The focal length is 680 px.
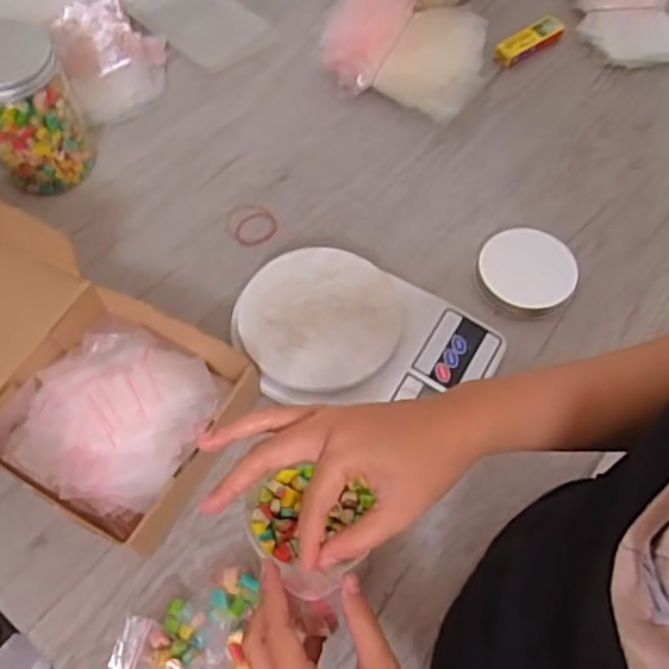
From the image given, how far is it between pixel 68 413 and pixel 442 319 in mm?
316

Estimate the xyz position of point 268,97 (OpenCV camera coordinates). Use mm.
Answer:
(-75, -267, 782)

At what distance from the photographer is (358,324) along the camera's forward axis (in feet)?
1.885

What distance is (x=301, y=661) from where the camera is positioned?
33.8cm

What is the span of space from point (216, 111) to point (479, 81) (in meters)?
0.294

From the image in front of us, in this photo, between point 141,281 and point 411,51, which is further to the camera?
point 411,51

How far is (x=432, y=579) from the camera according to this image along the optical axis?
498mm

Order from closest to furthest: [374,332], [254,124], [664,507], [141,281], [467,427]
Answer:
1. [664,507]
2. [467,427]
3. [374,332]
4. [141,281]
5. [254,124]

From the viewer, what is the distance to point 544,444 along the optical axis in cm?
37.6

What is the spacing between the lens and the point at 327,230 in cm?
66.7

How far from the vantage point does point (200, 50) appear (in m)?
0.795

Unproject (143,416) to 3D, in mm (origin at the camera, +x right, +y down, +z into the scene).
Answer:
(-147, 64, 519)

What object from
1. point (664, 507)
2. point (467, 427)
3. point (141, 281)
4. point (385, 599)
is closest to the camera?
point (664, 507)

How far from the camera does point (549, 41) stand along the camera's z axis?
0.812 metres

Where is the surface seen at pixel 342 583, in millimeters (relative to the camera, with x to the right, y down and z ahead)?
(4, 138, 369)

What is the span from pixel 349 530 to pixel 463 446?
7.5 centimetres

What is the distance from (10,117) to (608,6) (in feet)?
2.285

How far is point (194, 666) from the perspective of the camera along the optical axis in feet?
1.511

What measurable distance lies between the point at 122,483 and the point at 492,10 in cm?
72.6

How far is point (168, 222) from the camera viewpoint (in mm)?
680

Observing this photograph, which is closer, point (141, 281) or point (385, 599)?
point (385, 599)

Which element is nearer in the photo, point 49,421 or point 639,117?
point 49,421

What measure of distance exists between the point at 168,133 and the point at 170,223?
0.128m
